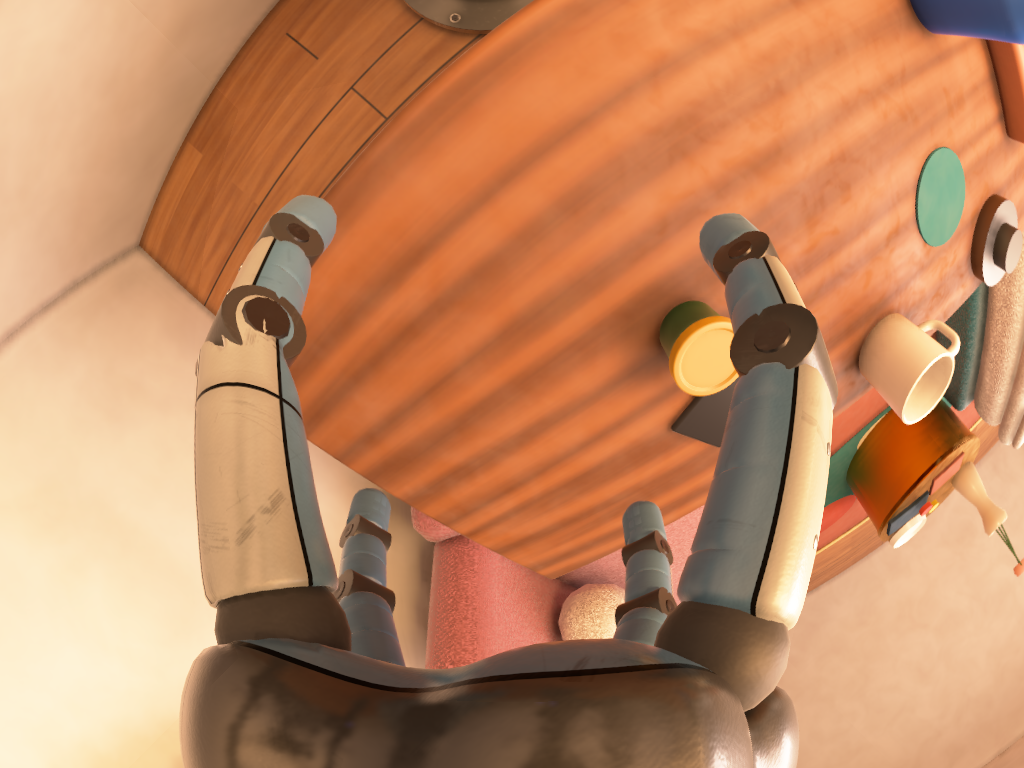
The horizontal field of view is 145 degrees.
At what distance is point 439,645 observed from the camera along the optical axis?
33.64 inches

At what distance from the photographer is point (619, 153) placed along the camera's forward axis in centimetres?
22.7

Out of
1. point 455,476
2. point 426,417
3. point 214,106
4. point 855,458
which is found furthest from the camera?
point 855,458

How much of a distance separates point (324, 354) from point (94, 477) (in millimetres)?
919

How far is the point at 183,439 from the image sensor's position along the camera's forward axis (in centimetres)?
85.8

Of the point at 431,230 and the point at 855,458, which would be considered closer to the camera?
the point at 431,230

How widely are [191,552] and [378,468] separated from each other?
80.1cm

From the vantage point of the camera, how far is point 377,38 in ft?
2.383

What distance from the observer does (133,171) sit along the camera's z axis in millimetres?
661

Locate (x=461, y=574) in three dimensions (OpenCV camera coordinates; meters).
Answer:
(-0.137, 0.515, 1.008)

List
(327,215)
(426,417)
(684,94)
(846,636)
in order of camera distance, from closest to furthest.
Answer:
(327,215)
(684,94)
(426,417)
(846,636)

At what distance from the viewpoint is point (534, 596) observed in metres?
1.110

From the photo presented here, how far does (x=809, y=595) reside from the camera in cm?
321.1

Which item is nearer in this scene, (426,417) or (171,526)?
(426,417)

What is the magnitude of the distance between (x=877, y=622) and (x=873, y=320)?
4.721 m

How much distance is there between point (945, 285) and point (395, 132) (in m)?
0.593

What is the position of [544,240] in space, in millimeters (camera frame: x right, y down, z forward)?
(22, -97, 262)

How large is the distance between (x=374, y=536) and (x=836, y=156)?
40.0 centimetres

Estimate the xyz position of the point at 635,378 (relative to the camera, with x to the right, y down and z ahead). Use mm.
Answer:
(105, -5, 334)

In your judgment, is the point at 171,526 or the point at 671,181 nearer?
the point at 671,181

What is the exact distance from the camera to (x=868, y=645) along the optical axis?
2.342 meters

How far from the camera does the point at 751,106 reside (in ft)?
0.655

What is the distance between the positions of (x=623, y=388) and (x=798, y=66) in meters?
0.306
